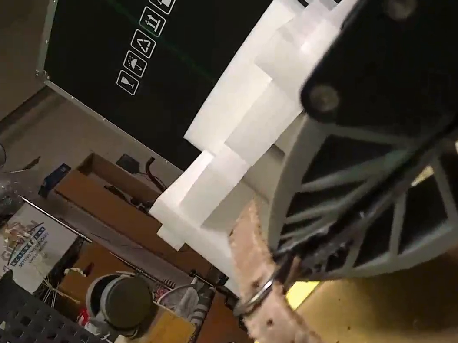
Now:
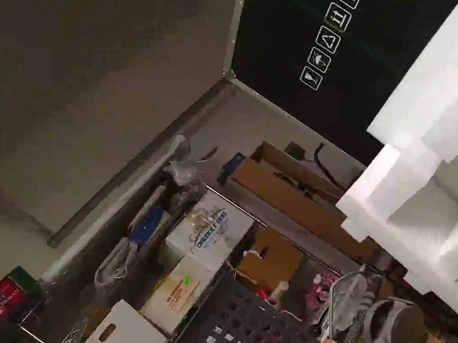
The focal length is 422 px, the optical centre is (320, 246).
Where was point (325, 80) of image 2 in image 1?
[143, 86]
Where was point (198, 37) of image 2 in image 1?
[26, 40]
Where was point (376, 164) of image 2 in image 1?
[190, 170]
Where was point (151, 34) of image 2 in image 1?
out of view
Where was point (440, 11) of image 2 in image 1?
[250, 22]
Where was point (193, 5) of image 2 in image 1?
[23, 7]
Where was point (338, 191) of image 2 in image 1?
hidden
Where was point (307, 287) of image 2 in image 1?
hidden
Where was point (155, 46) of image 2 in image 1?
out of view
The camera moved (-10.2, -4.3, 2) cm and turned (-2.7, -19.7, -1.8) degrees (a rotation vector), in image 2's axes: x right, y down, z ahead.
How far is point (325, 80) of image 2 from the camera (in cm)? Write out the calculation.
Match in image 1: (143, 86)
Lens distortion: too large to triangulate
Depth by eye ≈ 135.6 cm
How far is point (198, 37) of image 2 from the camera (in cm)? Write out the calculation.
Match in image 1: (26, 40)
Lens distortion: too large to triangulate
Depth by eye ≈ 323.2 cm
